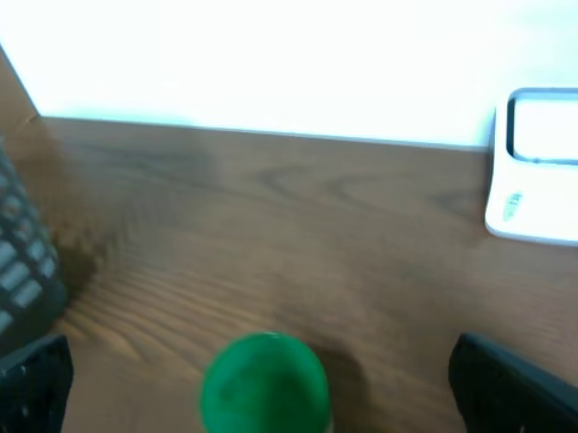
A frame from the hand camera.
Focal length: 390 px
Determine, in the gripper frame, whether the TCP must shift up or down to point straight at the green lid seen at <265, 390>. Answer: Down.
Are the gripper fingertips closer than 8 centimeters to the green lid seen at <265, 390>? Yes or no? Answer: No.
